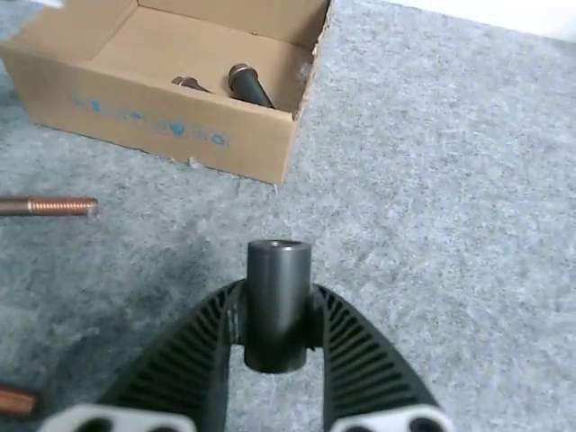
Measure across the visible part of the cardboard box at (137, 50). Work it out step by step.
True span ≈ 16.5 cm
Opposite edges: (28, 23), (305, 93)
Span in pixels = sqrt((305 - 28)^2 + (93 - 23)^2) = 286 px
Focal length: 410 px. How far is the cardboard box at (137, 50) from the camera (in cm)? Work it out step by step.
Depth = focal length * true span / span in pixels = 410 * 16.5 / 286 = 23.7 cm
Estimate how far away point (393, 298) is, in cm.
20.2
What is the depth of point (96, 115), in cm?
21.8
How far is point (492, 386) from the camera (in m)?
0.183
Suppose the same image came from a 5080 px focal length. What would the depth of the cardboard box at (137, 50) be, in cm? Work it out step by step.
Depth = focal length * true span / span in pixels = 5080 * 16.5 / 286 = 293.1 cm
